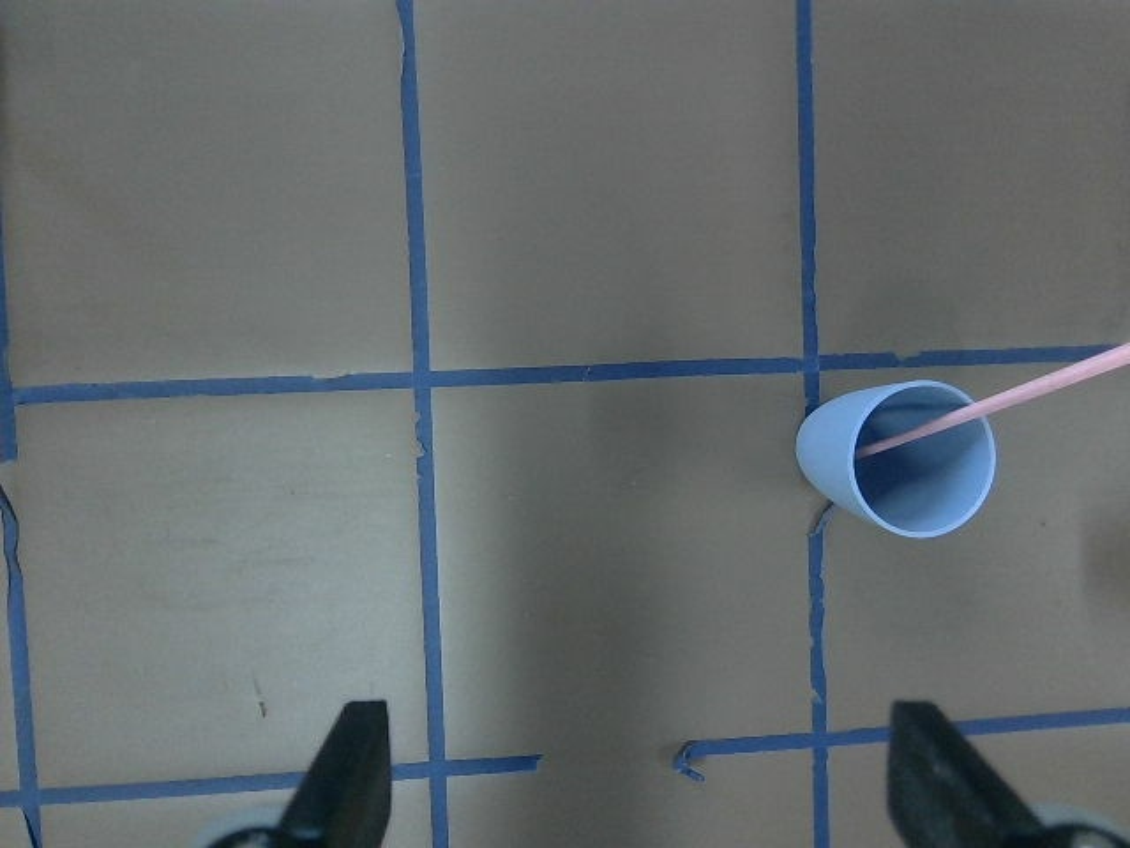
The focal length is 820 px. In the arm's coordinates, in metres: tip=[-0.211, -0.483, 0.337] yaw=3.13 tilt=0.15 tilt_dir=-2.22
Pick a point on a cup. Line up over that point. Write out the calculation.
Cup: pixel (894, 465)
Spot straight below the gripper: (545, 527)
Error right in the image: about 0.208 m
Error up in the image: about 0.033 m
Image right, in the arm's axes = (cos(yaw), sin(yaw)) = (cos(3.13), sin(3.13)) = (-1.000, 0.012)
Image up, in the arm's axes = (-sin(yaw), cos(yaw)) = (-0.012, -1.000)
Move = error right * image right + error up * image up = 0.208 * (-1.000, 0.012) + 0.033 * (-0.012, -1.000) = (-0.208, -0.031) m
New position = tip + move = (-0.211, -0.483) + (-0.208, -0.031) = (-0.419, -0.514) m
Length of the move = sqrt((-0.208)^2 + (-0.031)^2) = 0.210 m
Lined up already (within 0.02 m)? 0.210 >= 0.02, so no
